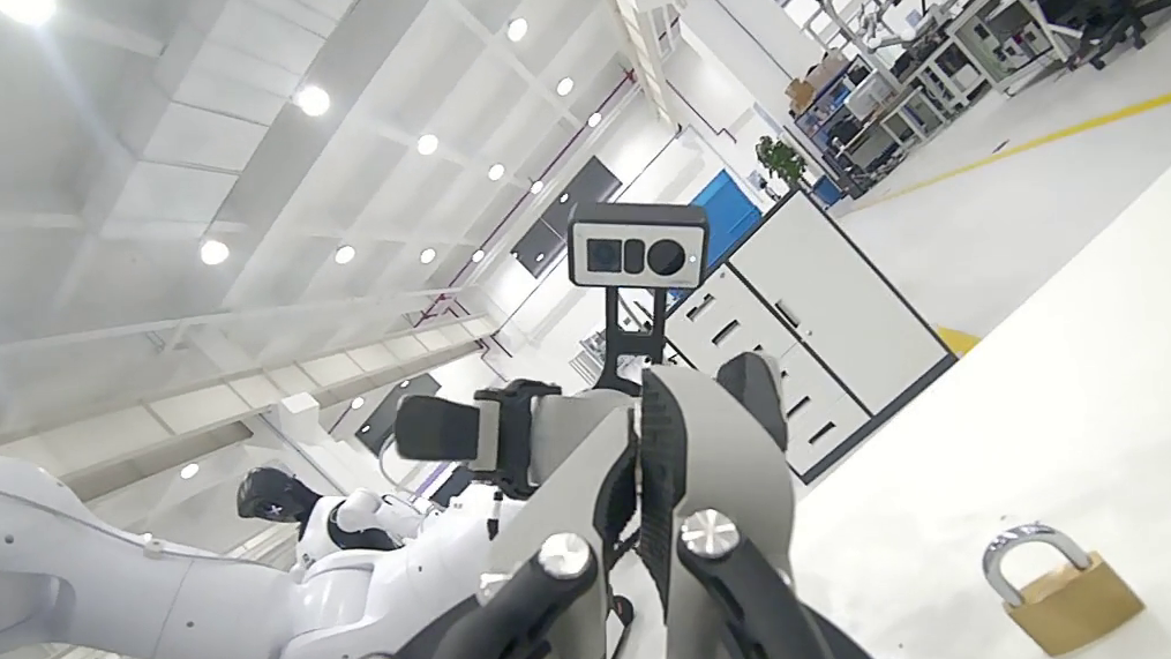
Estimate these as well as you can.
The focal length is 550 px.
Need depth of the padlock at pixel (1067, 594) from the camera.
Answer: About 0.218 metres
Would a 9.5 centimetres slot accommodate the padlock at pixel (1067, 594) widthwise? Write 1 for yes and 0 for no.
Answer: 1
